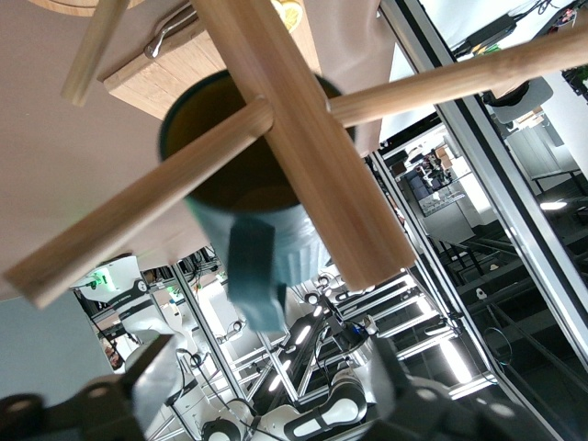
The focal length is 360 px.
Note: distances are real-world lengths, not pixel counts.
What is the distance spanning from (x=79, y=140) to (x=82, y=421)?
1.536ft

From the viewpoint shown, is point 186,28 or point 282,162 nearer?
point 282,162

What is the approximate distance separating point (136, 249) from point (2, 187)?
2.441ft

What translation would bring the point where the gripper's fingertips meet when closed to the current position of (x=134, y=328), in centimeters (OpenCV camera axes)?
(-50.7, 26.9, 96.3)

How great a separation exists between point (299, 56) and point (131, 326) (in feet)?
3.939

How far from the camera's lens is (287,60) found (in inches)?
4.40

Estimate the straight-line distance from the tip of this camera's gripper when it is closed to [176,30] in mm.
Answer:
359

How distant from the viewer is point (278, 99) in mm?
111

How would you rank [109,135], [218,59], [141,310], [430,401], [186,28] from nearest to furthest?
1. [430,401]
2. [186,28]
3. [218,59]
4. [109,135]
5. [141,310]

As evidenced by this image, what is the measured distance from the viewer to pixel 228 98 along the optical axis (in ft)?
0.435

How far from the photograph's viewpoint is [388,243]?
10.7cm

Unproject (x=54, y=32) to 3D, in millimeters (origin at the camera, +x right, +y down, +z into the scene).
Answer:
(-211, -167, 308)

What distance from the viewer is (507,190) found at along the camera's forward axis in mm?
462

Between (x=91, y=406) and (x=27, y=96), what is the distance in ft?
1.255

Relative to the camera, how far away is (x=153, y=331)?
115.5cm

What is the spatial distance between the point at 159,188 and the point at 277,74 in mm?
53

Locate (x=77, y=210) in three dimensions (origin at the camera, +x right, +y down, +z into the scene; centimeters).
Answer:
(-41.5, -2.6, 66.9)

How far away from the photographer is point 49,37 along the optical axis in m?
0.311

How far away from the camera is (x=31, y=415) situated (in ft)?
0.316

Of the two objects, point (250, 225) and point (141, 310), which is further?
point (141, 310)

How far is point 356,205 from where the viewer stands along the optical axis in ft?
0.356

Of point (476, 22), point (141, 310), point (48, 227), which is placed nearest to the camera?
point (48, 227)

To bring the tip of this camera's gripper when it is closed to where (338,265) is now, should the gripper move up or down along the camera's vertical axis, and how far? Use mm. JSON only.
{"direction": "up", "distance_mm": 49}

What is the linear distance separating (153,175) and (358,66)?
0.704 metres

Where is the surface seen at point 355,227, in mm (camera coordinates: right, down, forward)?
(18, 1, 108)

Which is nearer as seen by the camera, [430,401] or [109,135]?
[430,401]

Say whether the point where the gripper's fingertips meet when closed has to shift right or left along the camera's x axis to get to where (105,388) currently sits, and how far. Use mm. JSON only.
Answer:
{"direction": "left", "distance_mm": 49}
